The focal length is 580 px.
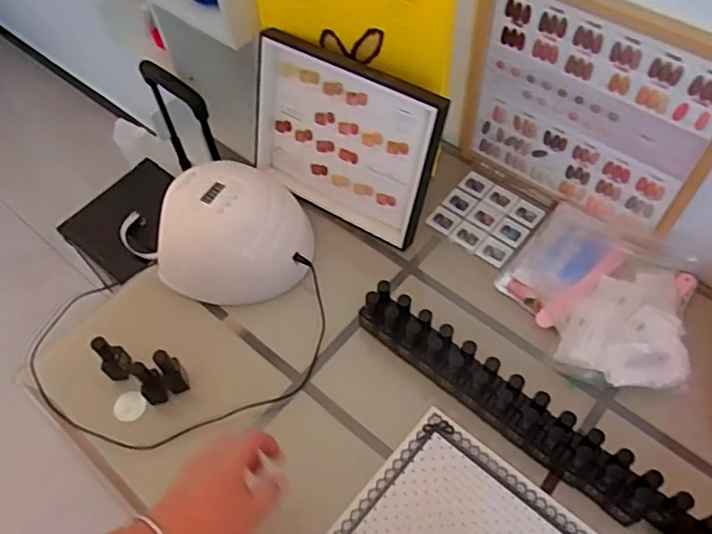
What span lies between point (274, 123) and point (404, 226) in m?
0.246

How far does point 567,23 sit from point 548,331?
366 millimetres

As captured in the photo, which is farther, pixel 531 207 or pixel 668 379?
pixel 531 207

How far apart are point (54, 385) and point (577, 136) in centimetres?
75.7

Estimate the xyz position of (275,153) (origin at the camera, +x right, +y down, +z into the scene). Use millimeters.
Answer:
(-121, -172, 879)

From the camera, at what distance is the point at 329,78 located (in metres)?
0.759

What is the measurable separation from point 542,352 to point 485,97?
365mm

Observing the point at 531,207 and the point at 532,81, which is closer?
the point at 532,81

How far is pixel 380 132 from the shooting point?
0.764 meters

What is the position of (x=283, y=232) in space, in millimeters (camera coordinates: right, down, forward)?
(-97, -46, 779)

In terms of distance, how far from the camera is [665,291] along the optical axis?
0.755 metres

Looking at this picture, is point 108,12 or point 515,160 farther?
point 108,12

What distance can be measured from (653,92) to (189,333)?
683 mm

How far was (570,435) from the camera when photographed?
0.633 metres

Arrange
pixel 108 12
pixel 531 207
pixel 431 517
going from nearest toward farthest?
pixel 431 517
pixel 531 207
pixel 108 12

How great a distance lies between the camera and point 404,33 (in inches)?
29.04

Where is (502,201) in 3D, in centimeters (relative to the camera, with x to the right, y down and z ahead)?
(21.6, -9.7, 85.9)

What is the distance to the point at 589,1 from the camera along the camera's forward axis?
0.630 metres

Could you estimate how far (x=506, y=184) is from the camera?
0.872m

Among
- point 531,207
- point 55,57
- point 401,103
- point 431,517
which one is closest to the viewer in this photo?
point 431,517

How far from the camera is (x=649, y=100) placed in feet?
2.163

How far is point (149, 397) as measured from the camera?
0.733 m

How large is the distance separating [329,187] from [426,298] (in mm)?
215
